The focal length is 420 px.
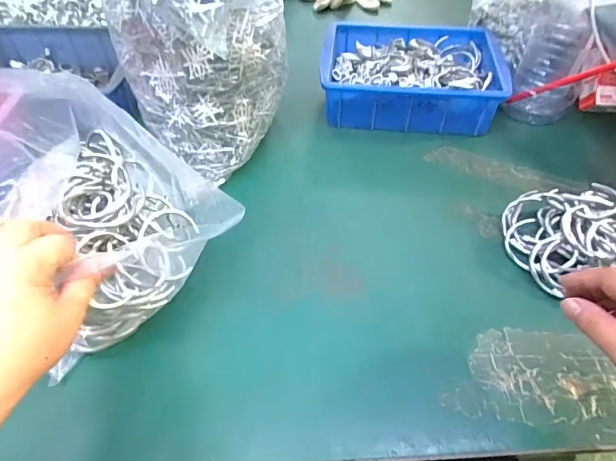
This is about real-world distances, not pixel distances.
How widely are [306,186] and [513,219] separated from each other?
0.238 m

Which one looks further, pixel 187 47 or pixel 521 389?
pixel 187 47

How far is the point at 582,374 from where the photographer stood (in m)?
0.366

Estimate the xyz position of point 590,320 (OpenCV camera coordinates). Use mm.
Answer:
(199, 63, 294)

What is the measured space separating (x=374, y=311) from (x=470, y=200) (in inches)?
7.66

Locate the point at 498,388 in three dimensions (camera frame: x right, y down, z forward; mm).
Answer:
(164, 136, 360)

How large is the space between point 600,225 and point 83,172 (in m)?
0.519

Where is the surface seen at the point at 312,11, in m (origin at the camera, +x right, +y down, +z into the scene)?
(0.009, -0.419, 0.798)

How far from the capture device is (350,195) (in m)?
0.494

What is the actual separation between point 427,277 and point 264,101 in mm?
269

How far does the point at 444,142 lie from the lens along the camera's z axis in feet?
1.844

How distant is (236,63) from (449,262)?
0.981 ft

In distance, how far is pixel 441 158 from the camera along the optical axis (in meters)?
0.542

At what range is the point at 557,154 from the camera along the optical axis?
0.566 m

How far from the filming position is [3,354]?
24.0cm

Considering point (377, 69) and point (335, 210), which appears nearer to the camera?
point (335, 210)

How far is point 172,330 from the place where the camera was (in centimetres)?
40.0

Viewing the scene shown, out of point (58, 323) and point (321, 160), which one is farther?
point (321, 160)

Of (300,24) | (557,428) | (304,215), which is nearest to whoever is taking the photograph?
(557,428)

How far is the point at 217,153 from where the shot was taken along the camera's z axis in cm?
48.9

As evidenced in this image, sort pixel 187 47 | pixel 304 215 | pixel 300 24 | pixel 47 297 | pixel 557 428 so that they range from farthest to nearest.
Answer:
pixel 300 24
pixel 304 215
pixel 187 47
pixel 557 428
pixel 47 297

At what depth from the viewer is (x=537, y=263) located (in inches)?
16.51

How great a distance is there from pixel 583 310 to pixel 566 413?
10.7 centimetres
